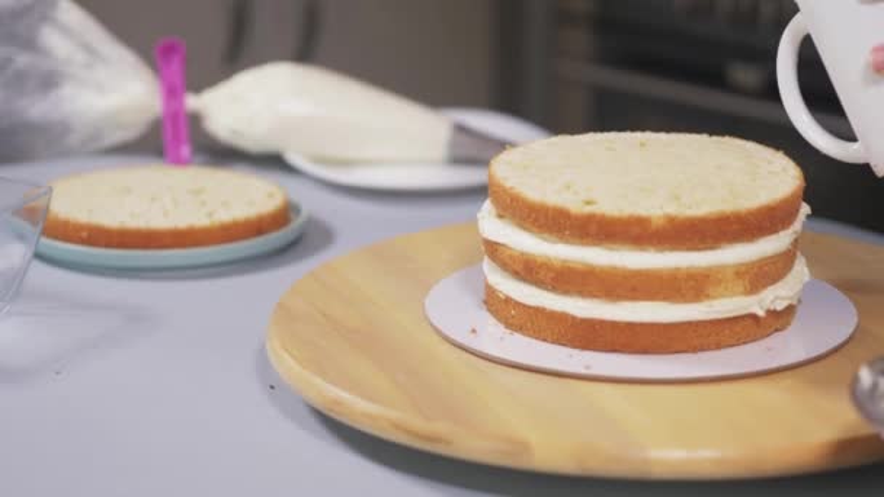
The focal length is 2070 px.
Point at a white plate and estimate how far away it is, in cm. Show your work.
Pixel: (736, 361)
Edges: (434, 326), (846, 340)
Apparent size = sqrt((846 - 434)^2 + (340 - 326)^2) = 412 px
Actual size: about 22.5 cm
Distance = focal length * actual size / apparent size = 2070 * 22.5 / 412 = 113.0 cm
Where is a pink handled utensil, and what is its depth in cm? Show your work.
Pixel: (173, 99)
Edges: (169, 38), (179, 164)
Apparent size = sqrt((179 - 169)^2 + (164 - 38)^2) = 126 px
Actual size: about 10.0 cm
Distance = focal length * actual size / apparent size = 2070 * 10.0 / 126 = 164.3 cm
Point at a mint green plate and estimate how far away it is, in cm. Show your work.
Pixel: (170, 255)
Edges: (37, 255), (301, 231)
Apparent size = sqrt((301 - 37)^2 + (255 - 231)^2) = 265 px
Actual size: about 17.3 cm
Distance = focal length * actual size / apparent size = 2070 * 17.3 / 265 = 135.1 cm
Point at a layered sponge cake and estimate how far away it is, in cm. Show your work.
Pixel: (644, 240)
Edges: (484, 240), (796, 243)
Apparent size = sqrt((796 - 484)^2 + (243 - 240)^2) = 312 px
Actual size: about 16.9 cm
Distance = focal length * actual size / apparent size = 2070 * 16.9 / 312 = 112.1 cm
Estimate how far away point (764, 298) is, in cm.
112.5
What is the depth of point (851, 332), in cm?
113.4
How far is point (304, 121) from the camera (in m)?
1.632
